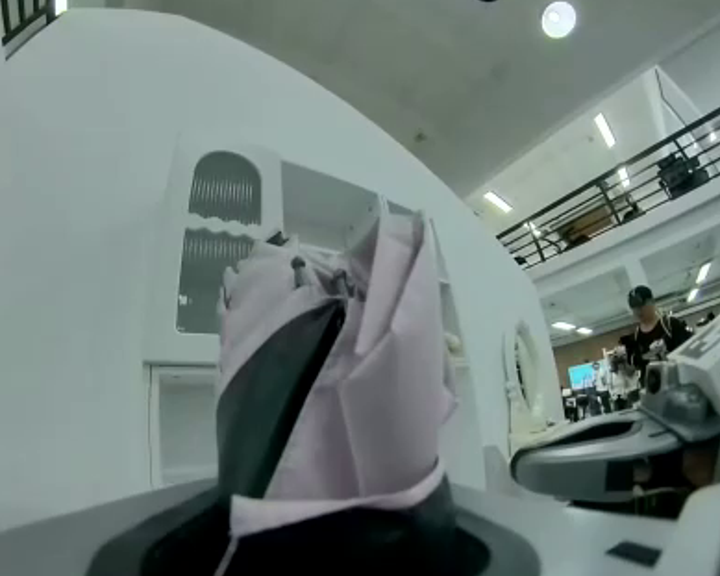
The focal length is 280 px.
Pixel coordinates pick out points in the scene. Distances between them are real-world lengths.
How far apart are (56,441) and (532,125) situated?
18.761ft

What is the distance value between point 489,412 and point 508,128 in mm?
4545

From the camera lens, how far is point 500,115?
13.018ft

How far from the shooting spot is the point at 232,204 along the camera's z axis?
0.590 m

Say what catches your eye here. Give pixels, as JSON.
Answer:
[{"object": "umbrella", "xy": [337, 380]}]

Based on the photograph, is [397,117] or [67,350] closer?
[67,350]

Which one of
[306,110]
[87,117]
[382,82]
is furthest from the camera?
[382,82]

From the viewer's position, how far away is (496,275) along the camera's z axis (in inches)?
73.43

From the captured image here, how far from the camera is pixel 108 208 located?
24.60 inches

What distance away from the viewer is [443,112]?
407.5 centimetres

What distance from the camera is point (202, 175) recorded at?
1.893ft

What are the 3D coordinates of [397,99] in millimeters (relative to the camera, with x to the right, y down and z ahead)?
(614, -2787, 3900)

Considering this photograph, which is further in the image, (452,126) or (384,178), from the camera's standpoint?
(452,126)

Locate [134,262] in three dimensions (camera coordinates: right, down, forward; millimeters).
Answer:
(-606, -95, 617)

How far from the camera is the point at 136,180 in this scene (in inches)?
27.83

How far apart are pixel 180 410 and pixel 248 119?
1195 mm

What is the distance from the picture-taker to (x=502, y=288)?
72.34 inches

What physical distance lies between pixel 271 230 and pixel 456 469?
1.003m
